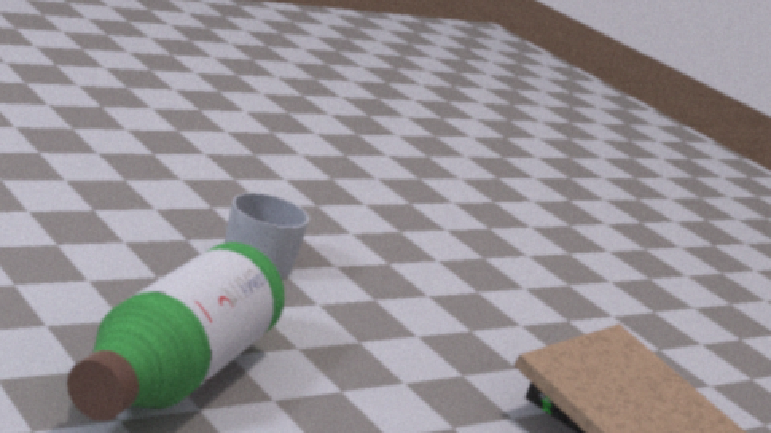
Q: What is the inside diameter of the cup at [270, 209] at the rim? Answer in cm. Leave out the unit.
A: 5
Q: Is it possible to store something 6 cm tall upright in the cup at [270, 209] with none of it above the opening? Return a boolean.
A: False
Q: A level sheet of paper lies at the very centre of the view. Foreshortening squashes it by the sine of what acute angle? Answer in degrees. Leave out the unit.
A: 21
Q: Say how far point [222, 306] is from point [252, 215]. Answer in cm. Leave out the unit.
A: 19
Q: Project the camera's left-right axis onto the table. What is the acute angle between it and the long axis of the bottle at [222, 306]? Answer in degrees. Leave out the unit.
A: 69
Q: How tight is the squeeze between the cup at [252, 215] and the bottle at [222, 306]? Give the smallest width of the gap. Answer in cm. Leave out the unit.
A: 8
